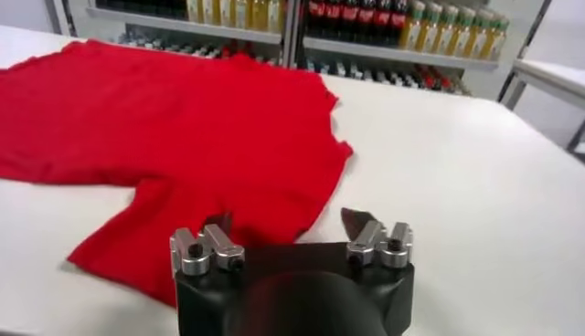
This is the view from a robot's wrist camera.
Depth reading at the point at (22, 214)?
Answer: 24.8 cm.
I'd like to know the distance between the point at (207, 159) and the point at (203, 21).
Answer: 125.8 cm.
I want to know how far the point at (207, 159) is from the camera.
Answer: 33.8 cm.
